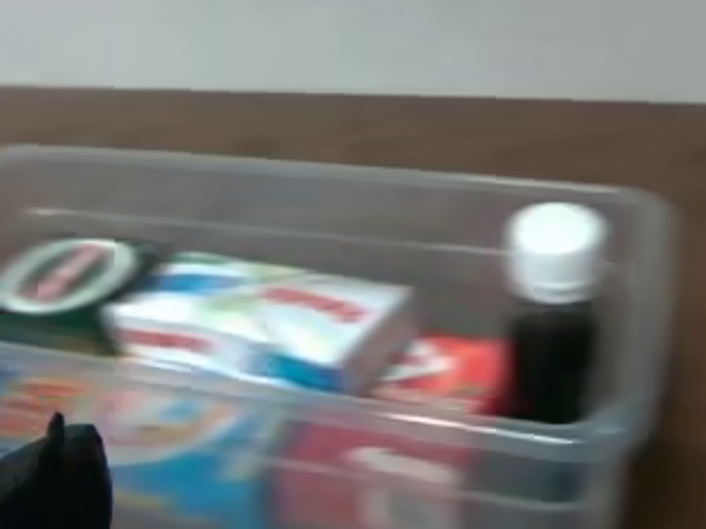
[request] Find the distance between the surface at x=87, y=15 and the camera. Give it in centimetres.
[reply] ~69.5 cm
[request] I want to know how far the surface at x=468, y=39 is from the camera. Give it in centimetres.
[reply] ~58.3 cm
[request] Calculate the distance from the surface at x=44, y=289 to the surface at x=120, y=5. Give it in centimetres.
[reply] ~39.8 cm
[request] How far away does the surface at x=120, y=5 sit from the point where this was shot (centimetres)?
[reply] ~67.7 cm
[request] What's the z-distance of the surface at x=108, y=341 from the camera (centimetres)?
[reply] ~34.6 cm
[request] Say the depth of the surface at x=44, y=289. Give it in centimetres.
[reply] ~35.8 cm
